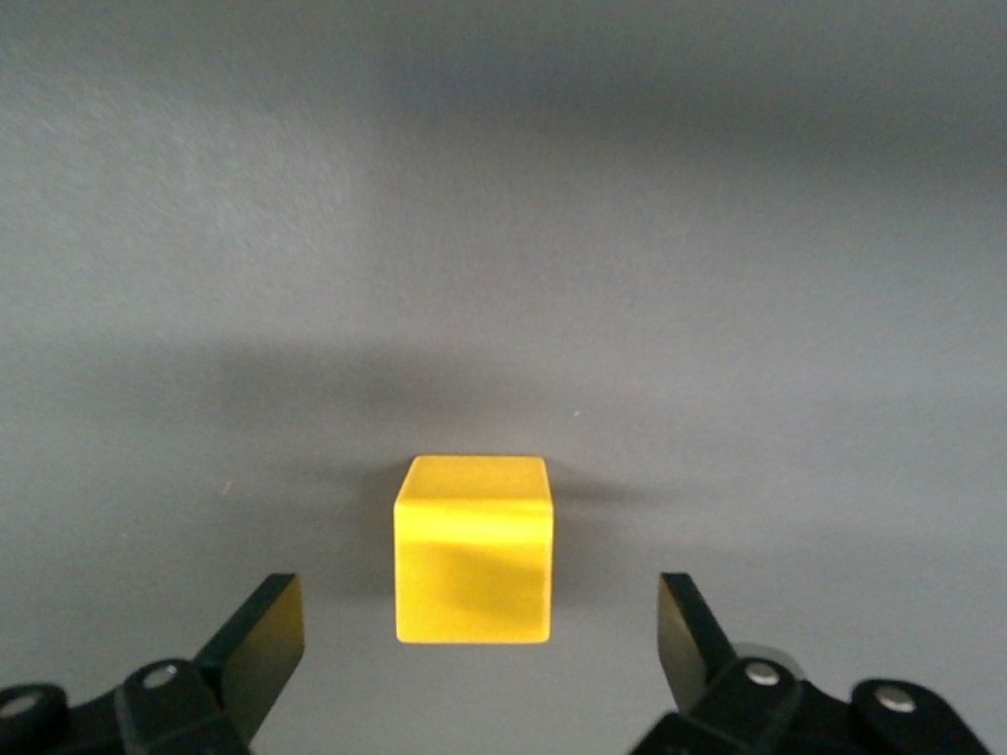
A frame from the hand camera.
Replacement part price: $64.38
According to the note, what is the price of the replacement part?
The replacement part costs $64.38.
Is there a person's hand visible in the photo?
No, there is no hand in view.
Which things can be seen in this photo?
A yellow block, two black gripper fingers and a plain grey surface are in view.
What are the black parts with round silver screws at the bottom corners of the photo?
Robot gripper fingers
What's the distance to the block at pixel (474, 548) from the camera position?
18.7 centimeters.
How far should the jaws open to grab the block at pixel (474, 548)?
4.9 centimeters.
